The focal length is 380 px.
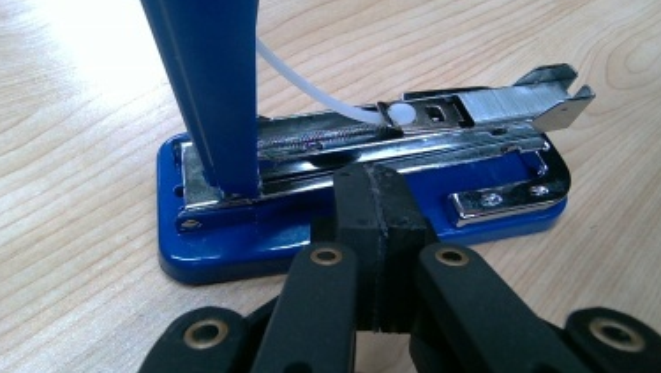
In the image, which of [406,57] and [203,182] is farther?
[406,57]

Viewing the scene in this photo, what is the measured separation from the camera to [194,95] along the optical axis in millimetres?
69

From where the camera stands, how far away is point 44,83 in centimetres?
14.3

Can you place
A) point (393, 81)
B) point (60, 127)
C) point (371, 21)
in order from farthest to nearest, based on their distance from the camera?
1. point (371, 21)
2. point (393, 81)
3. point (60, 127)

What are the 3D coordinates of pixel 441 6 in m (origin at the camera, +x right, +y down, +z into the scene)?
(0.060, -0.099, 0.210)

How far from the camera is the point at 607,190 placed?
0.148 meters

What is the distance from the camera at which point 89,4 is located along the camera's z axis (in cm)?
17.4

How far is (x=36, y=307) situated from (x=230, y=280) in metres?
0.050

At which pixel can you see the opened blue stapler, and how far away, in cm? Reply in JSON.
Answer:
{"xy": [291, 227], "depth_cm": 10.6}

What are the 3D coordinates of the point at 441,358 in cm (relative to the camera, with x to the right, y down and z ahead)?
(1.7, 2.7, 5.9)

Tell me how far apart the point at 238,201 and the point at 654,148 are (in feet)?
0.578

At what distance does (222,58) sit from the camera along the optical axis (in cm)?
6.3

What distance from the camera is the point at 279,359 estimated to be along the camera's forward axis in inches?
1.72

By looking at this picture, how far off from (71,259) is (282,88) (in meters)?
0.096

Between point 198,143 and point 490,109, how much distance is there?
0.281ft

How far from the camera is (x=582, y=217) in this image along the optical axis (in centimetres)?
13.9

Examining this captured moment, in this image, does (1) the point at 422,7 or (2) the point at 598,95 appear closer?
(2) the point at 598,95

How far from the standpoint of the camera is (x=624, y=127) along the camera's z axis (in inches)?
6.70
